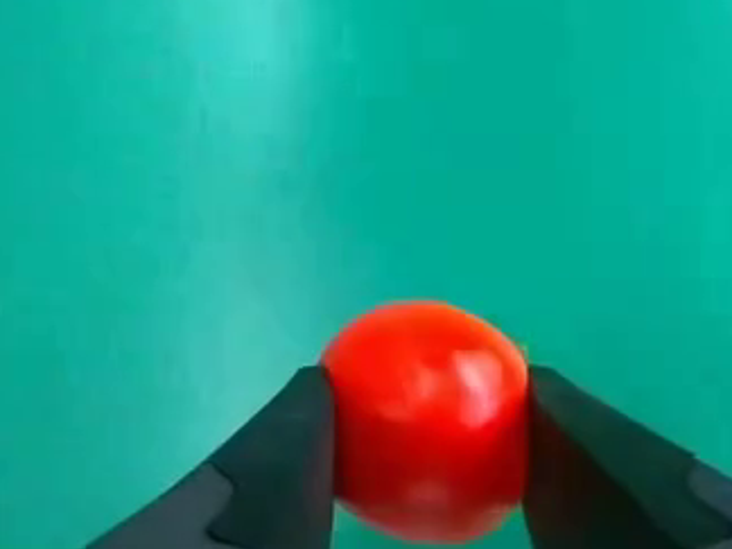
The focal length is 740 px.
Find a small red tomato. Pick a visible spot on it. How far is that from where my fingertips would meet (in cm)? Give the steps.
Where the fingertips would meet: at (442, 407), depth ≈ 10.9 cm
Small red tomato: at (423, 364), depth ≈ 9.6 cm
Forward = object depth - fingertip depth = 9.6 - 10.9 = -1.3 cm
Right of the fingertips ≈ -0.4 cm
Down from the fingertips ≈ -0.8 cm
Straight-line distance = sqrt(forward^2 + right^2 + down^2) = sqrt((-1.3)^2 + (-0.4)^2 + (-0.8)^2) = 1.6 cm
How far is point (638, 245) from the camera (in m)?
0.175
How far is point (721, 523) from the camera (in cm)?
6.4
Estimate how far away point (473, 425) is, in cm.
9.4
